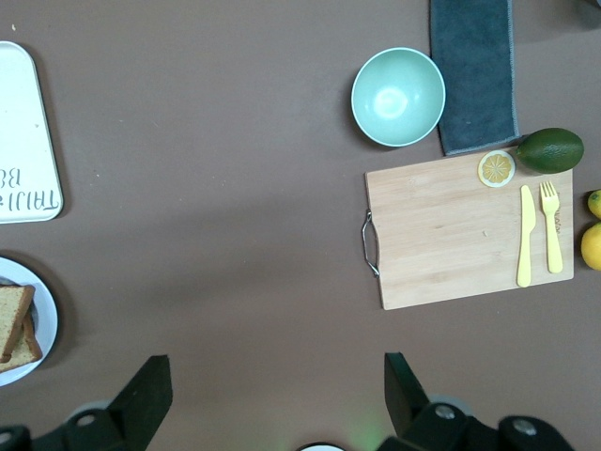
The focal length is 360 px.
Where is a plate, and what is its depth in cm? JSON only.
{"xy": [13, 272], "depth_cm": 58.7}
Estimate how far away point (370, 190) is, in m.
0.572
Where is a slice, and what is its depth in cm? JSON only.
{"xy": [15, 298], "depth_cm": 57.0}
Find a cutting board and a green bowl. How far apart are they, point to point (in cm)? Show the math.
Cutting board: at (447, 229), depth ≈ 58.7 cm
Green bowl: at (397, 96), depth ≈ 54.6 cm
Difference in the image plane ≈ 22.1 cm
Depth difference = 58.7 - 54.6 = 4.1 cm
Distance = √(difference in the image plane² + depth difference²) = √(22.1² + 4.1²) = 22.5 cm
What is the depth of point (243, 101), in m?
0.554
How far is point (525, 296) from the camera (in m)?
0.623
